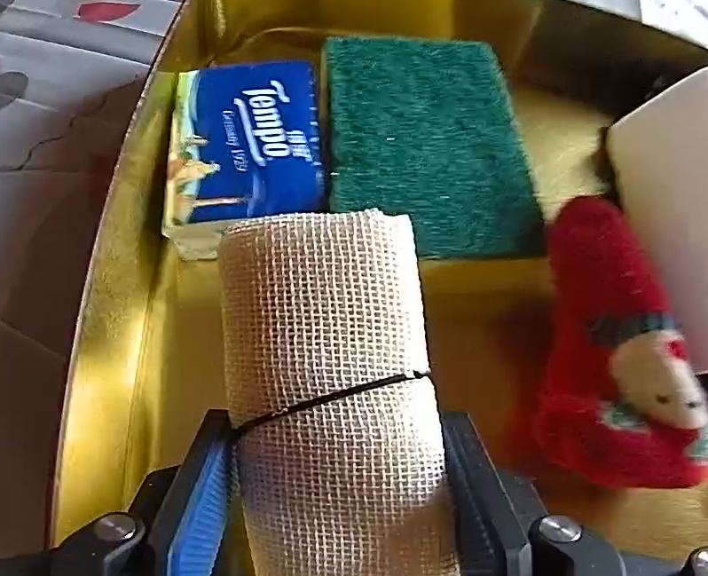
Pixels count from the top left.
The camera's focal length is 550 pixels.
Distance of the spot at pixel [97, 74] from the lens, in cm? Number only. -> 22.9
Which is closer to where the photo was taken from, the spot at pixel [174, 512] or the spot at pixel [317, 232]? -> spot at pixel [174, 512]
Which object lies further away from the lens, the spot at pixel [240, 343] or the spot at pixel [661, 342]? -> spot at pixel [661, 342]
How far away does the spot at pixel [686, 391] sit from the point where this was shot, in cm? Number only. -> 13.0
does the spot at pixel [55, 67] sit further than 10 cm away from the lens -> yes
